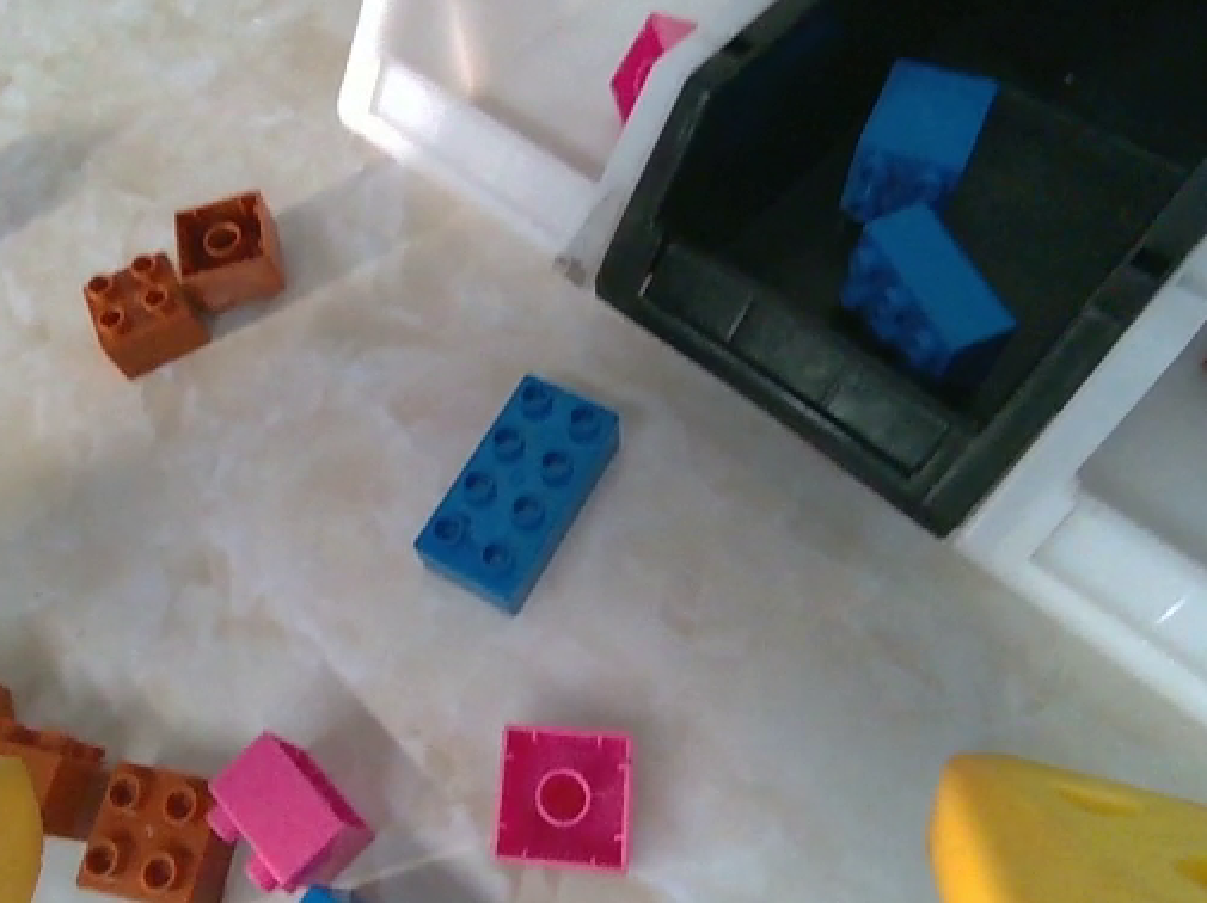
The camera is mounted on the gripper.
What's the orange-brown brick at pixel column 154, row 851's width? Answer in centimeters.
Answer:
Around 4 cm across.
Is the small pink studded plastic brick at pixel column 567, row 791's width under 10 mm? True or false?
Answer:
False
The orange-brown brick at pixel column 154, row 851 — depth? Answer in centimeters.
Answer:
Around 24 cm.
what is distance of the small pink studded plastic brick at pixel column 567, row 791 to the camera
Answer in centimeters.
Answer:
The depth is 23 cm.
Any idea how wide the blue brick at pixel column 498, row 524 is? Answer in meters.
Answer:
Approximately 0.03 m.
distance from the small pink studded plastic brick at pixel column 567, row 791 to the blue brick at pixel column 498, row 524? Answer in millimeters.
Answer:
Around 74 mm, point to point.
